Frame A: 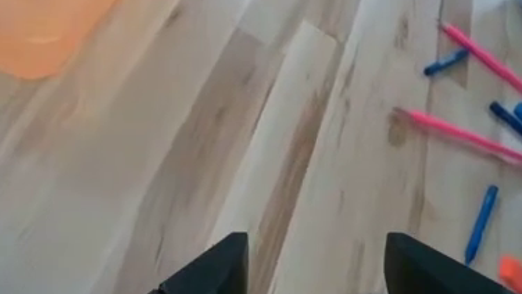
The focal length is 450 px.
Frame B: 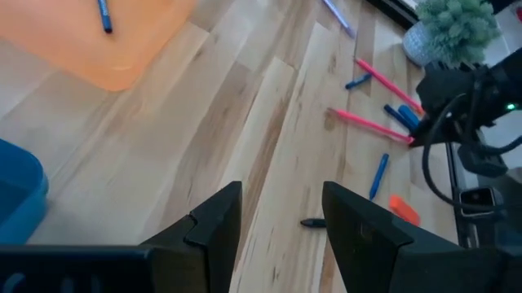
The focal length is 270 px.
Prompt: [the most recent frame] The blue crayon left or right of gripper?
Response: right

